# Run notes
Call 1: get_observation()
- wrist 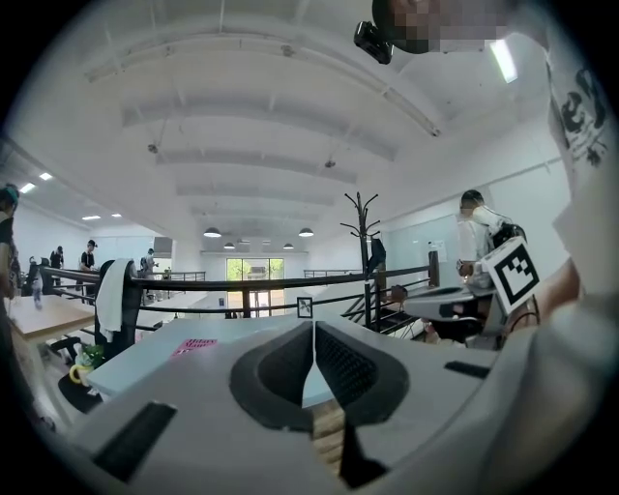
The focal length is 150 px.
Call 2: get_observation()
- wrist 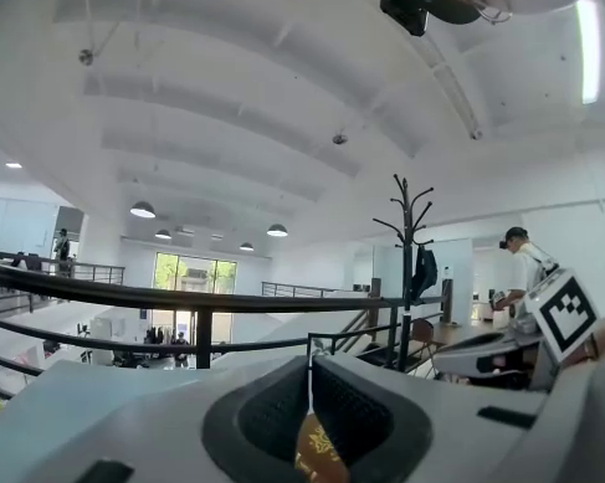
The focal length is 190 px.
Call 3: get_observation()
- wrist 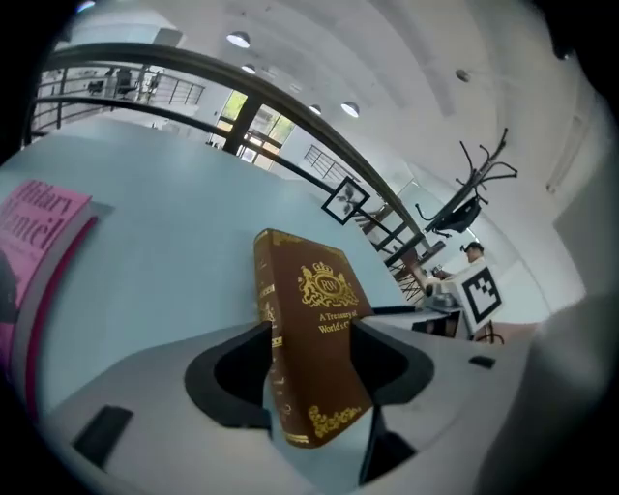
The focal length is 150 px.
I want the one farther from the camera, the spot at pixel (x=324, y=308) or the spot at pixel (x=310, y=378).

the spot at pixel (x=324, y=308)

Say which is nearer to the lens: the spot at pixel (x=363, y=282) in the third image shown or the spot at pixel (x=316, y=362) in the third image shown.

the spot at pixel (x=316, y=362) in the third image shown

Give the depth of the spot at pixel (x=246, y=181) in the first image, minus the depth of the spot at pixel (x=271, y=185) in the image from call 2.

-0.76 meters

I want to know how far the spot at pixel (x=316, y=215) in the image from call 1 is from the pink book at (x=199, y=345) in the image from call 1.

5.73 meters

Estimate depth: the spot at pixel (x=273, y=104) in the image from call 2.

2.61 meters

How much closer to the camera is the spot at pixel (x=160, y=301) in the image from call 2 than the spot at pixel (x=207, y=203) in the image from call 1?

3.70 meters

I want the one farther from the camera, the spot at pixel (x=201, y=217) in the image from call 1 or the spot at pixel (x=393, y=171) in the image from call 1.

the spot at pixel (x=201, y=217) in the image from call 1

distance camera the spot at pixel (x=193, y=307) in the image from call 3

0.11 meters

